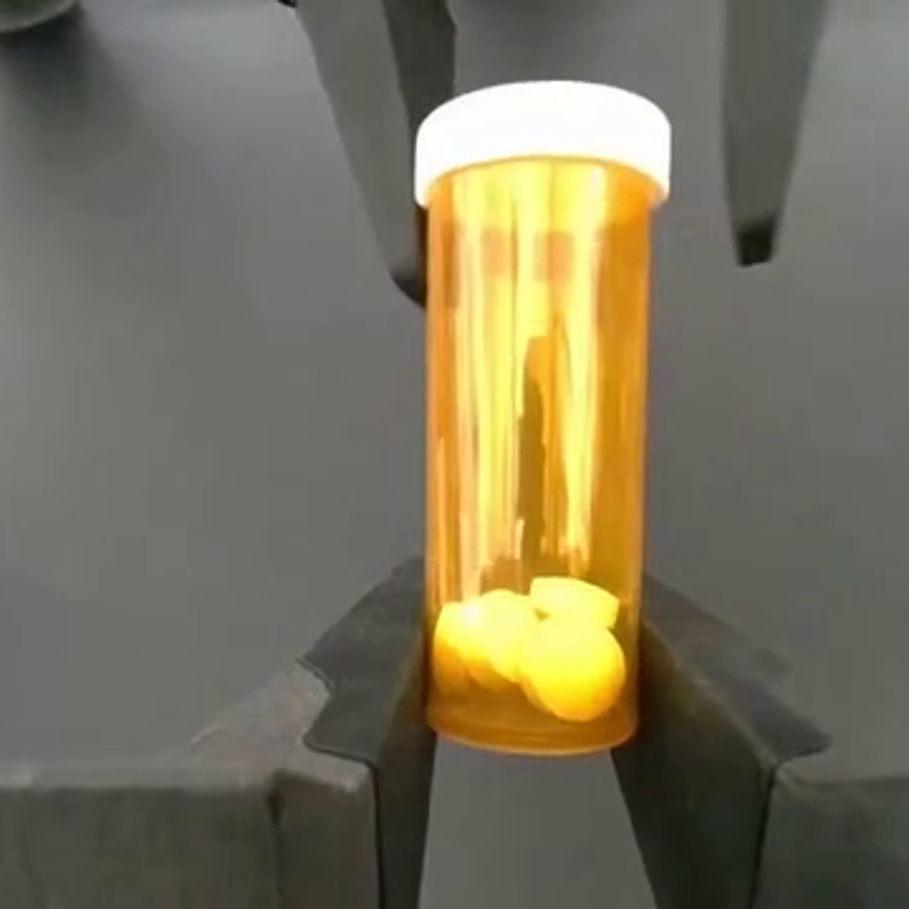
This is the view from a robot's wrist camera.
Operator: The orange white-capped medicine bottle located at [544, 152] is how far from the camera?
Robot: about 3.1 in
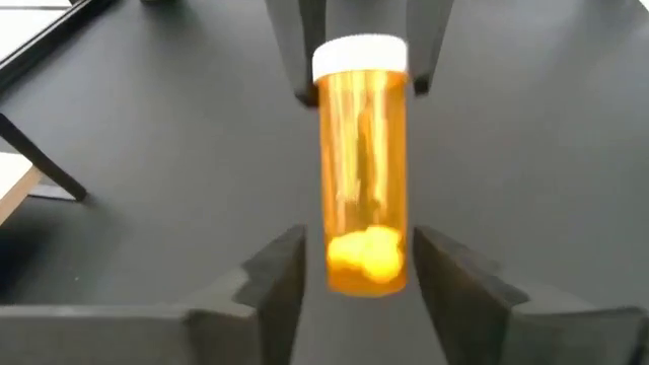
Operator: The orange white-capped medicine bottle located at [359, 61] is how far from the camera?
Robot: about 3.1 in
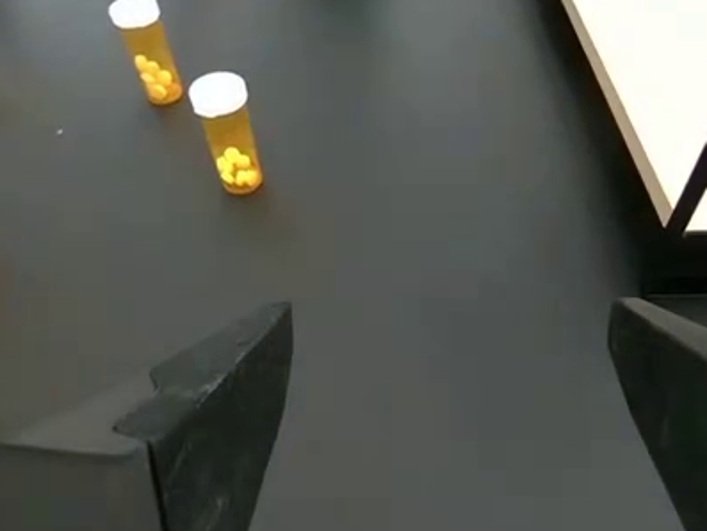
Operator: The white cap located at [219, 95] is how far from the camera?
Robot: about 10.8 in
